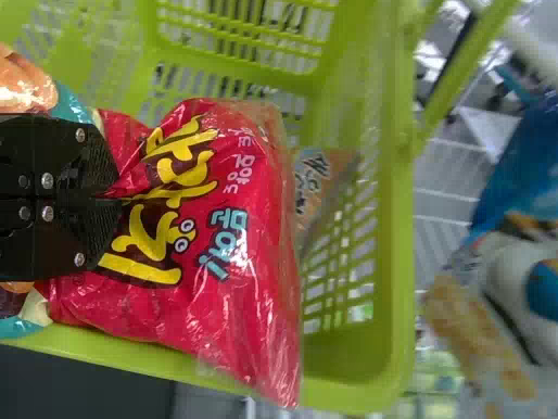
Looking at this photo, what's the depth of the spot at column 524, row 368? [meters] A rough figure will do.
about 0.34 m

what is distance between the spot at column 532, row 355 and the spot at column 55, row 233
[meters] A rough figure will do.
about 0.35 m

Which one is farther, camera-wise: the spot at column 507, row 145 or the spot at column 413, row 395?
the spot at column 413, row 395

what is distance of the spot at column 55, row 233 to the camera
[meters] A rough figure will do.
about 0.14 m

